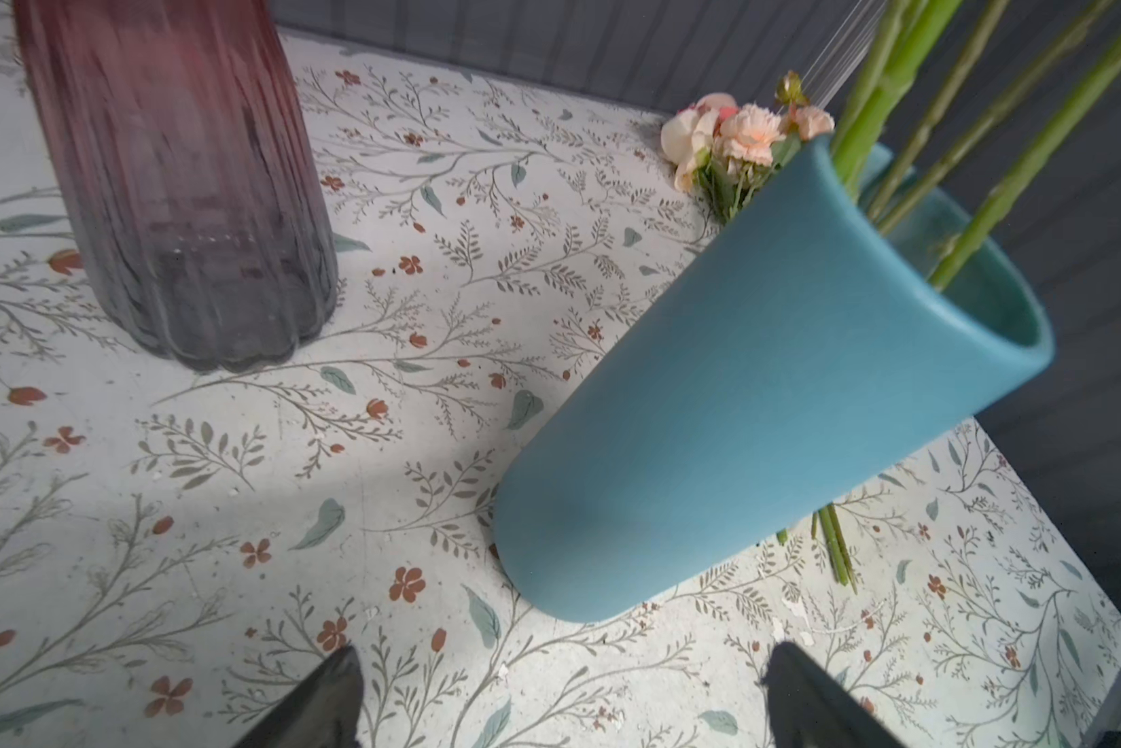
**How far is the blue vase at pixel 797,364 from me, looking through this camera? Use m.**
0.100 m

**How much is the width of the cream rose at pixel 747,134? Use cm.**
5.7 cm

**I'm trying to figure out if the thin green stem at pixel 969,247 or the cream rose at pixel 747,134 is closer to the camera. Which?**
the thin green stem

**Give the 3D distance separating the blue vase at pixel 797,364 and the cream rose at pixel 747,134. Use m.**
0.466 m

